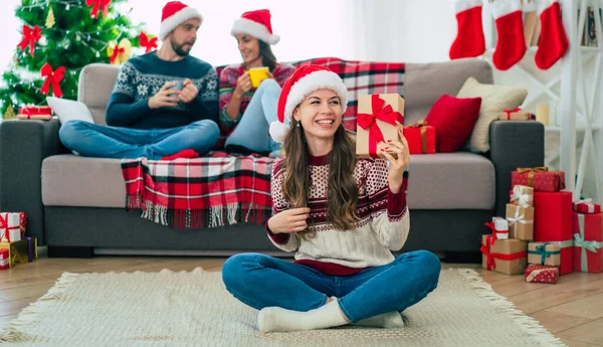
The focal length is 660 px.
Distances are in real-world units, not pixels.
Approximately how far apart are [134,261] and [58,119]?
760 mm

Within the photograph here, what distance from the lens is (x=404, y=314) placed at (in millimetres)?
1742

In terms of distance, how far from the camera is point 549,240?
2.38m

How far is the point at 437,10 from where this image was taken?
4.65 m

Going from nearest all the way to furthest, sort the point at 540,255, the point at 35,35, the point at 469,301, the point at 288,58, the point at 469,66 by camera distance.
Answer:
the point at 469,301 → the point at 540,255 → the point at 469,66 → the point at 35,35 → the point at 288,58

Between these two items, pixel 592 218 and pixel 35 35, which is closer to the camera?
pixel 592 218

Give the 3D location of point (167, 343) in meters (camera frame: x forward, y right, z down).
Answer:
(1.51, -0.30, 0.39)

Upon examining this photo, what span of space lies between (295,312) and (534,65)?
2.84m

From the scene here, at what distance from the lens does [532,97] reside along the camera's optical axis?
386 cm

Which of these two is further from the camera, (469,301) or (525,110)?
(525,110)

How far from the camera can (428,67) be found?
10.3ft

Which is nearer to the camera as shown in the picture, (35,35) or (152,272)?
(152,272)

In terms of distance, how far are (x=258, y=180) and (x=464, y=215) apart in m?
0.80

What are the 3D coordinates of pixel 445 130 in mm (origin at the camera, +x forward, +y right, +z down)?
(2754, 597, -179)

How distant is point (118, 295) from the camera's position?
2037 millimetres

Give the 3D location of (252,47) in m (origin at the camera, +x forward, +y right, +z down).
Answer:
(3.25, -0.24, -0.61)

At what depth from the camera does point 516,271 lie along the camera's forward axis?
237 centimetres

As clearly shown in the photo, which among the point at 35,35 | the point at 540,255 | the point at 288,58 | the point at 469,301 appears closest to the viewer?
the point at 469,301

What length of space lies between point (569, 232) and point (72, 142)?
196cm

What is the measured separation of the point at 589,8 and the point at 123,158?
2.54 m

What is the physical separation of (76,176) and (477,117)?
1642 mm

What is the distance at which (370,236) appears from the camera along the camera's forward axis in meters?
1.67

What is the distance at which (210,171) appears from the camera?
2.62 m
